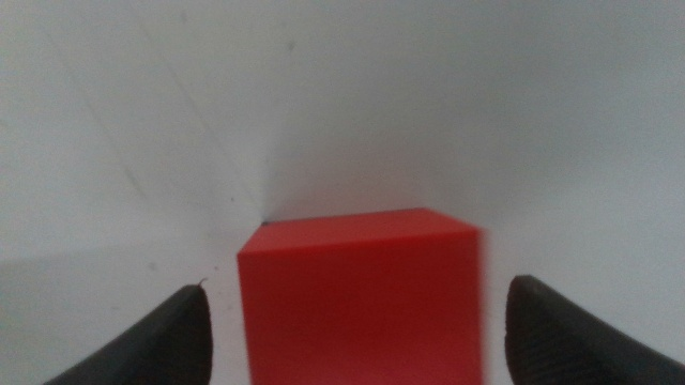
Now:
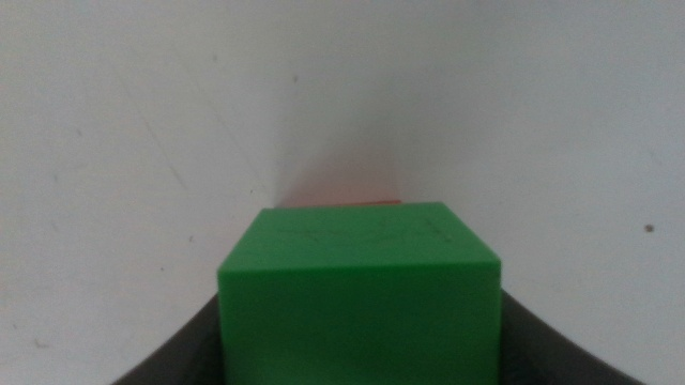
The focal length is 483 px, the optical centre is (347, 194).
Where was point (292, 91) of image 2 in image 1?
[274, 75]
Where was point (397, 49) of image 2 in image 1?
[397, 23]
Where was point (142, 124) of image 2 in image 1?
[88, 119]
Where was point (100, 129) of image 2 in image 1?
[35, 127]
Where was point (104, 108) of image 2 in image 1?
[41, 101]
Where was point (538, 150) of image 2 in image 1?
[570, 138]
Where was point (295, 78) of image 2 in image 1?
[277, 59]
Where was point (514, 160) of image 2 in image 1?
[542, 151]
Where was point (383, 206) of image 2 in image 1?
[389, 211]
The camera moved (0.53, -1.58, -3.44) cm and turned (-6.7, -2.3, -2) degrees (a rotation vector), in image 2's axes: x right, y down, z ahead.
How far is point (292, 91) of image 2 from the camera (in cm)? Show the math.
In image 1: (274, 75)
Lens distortion: small
With the camera's turn undone = (274, 75) rotated by (6.7, 2.3, 2) degrees = (297, 12)
Disparity in y = 12 - 91 = -79 px
Pixels from centre = 12 - 194 = -182 px
Depth = (focal length * move down - pixels from centre * move ahead) / disparity = (483 * (-1.58) - (-182) * (-3.44)) / (-79) = (-763.14 - 626.08) / (-79) = -1389.22 / (-79) = 17.6 cm
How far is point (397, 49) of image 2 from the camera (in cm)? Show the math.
In image 1: (397, 23)
Lens distortion: small
With the camera's turn undone = (397, 23) rotated by (6.7, 2.3, 2) degrees = (427, -42)
Disparity in y = -42 - 49 = -91 px
Pixels from centre = -42 - 194 = -236 px
Depth = (focal length * move down - pixels from centre * move ahead) / disparity = (483 * (-1.58) - (-236) * (-3.44)) / (-91) = (-763.14 - 811.84) / (-91) = -1574.98 / (-91) = 17.3 cm
